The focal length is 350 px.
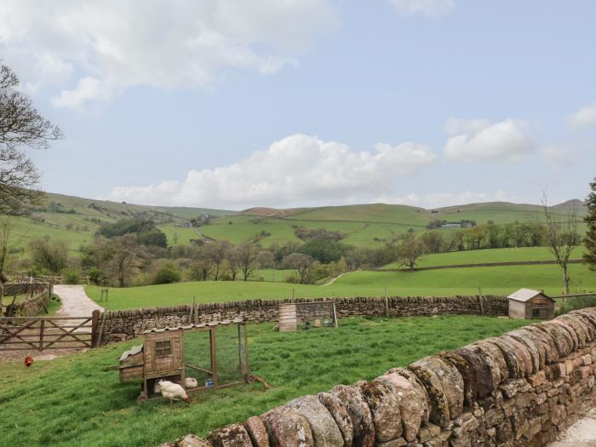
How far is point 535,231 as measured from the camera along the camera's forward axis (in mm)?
77312

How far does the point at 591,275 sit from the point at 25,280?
6722 cm

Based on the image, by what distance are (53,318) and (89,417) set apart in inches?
403

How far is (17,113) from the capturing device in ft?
57.8

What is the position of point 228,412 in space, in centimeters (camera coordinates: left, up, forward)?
(155, -423, 791)

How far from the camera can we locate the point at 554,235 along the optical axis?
1351 inches

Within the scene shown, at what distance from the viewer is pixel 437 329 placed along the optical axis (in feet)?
55.4

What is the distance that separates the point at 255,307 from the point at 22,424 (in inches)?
550

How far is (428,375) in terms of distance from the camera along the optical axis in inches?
151

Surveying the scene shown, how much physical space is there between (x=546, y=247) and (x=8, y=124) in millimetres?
84348

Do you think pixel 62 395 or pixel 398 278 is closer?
pixel 62 395

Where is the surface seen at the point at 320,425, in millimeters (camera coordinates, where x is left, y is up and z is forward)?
(-196, -1749, 3062)

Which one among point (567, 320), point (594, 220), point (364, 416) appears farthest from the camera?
point (594, 220)

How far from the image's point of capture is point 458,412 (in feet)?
12.9

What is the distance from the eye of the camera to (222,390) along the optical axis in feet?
33.1

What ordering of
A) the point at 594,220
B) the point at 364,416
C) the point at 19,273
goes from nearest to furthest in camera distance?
1. the point at 364,416
2. the point at 594,220
3. the point at 19,273

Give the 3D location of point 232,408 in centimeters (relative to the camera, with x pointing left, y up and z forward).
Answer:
(151, -428, 818)

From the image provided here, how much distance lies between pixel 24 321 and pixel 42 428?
53.3 feet

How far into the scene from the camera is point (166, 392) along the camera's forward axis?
9.06 metres

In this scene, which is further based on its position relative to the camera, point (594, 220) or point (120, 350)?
point (594, 220)

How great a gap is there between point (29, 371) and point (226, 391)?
964 cm

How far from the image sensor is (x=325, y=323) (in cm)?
1902

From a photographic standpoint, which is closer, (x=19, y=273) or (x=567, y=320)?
(x=567, y=320)
